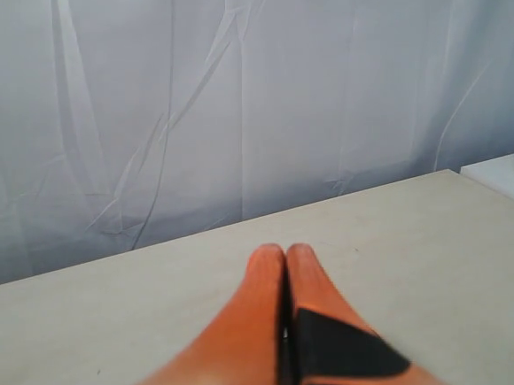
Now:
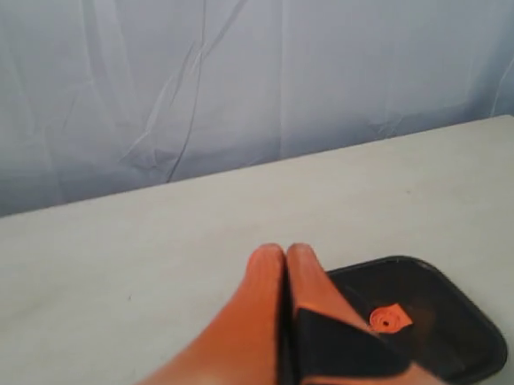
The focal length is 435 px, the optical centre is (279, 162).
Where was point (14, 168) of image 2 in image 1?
out of view
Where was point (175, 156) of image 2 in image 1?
[142, 221]
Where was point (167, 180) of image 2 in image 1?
[133, 246]
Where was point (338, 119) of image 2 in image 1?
[295, 178]
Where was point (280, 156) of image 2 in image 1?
[242, 215]
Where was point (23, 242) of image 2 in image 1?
out of view
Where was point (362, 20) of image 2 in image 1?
[312, 94]
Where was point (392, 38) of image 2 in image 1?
[340, 107]
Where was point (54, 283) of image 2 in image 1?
[27, 357]
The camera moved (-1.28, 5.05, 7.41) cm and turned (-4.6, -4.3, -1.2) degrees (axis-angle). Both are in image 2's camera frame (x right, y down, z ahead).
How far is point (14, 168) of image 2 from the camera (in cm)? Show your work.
In image 1: out of view, so can't triangulate
Depth by eye ≈ 67.9 cm
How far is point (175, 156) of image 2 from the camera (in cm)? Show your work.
In image 1: (142, 221)
Lens distortion: small
Without the rotation = (142, 221) rotated by (4.6, 4.3, 1.2) degrees = (177, 182)
Disparity in y = 182 − 156 = 26 px
Pixels from centre = 182 − 162 = 20 px
Depth = (focal length × move down − pixels from centre × move ahead) ÷ disparity = (435 × 5.05 − 20 × 7.41) ÷ 26 = (2196.75 − 148.2) ÷ 26 = 2048.55 ÷ 26 = 78.8 cm
